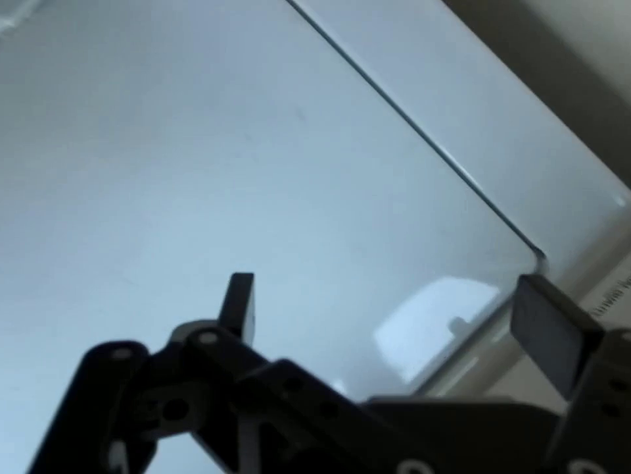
Prompt: depth check: the point at column 619, row 145 vs the point at column 568, row 386, which is farther
Response: the point at column 619, row 145

Prompt: Tell me the distance from the viewpoint to the point at column 45, row 357.
Response: about 38 cm

Prompt: What depth does the camera see the point at column 274, row 81 at?
Response: about 38 cm

Prompt: Work out how far the point at column 3, row 294 is from the camera's viewpoint.
Response: about 38 cm

Prompt: Quick check: how far is the point at column 568, row 386 from the point at column 390, row 167?
Response: about 27 cm

Prompt: what depth is the point at column 390, row 167 at
Response: about 38 cm

Prompt: How far does the camera sit from the point at column 516, row 138?
Response: about 38 cm

Prompt: Estimate the distance that separates the point at column 619, row 145 and the point at column 274, row 81.
Response: about 30 cm

